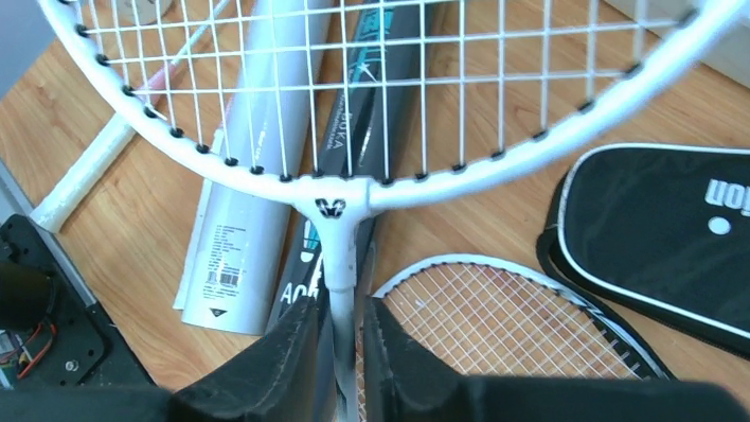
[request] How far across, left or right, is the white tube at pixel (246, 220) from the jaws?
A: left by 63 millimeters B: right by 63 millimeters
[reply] A: left by 63 millimeters
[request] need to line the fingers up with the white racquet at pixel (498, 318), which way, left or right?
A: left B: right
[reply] B: right
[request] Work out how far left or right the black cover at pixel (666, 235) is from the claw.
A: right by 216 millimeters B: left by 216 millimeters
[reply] A: right by 216 millimeters
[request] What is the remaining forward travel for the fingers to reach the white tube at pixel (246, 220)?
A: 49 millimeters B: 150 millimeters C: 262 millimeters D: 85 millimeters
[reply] B: 150 millimeters
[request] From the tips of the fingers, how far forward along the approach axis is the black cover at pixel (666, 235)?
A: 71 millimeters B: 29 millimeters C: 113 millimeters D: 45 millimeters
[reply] C: 113 millimeters
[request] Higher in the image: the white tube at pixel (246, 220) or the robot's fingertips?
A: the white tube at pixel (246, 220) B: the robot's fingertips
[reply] A: the white tube at pixel (246, 220)
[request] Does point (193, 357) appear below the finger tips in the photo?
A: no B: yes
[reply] B: yes
